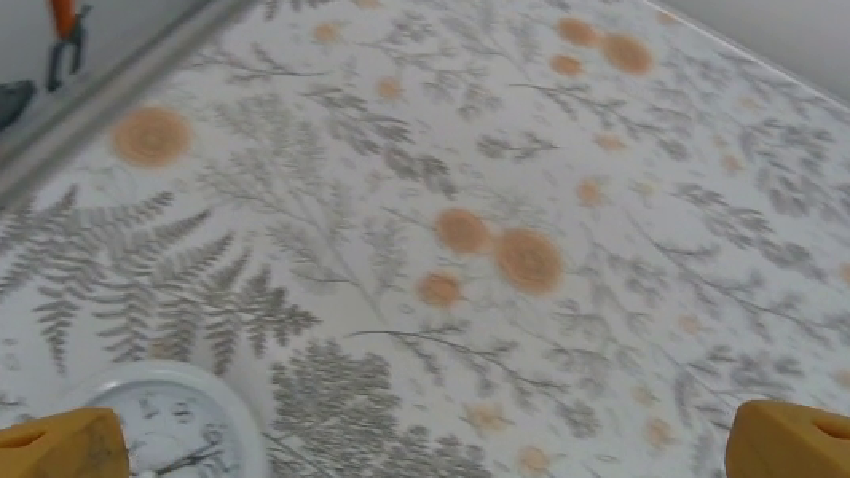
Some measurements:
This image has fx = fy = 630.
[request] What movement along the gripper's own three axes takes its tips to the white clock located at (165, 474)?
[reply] left 0.096 m / down 0.120 m / forward 0.096 m
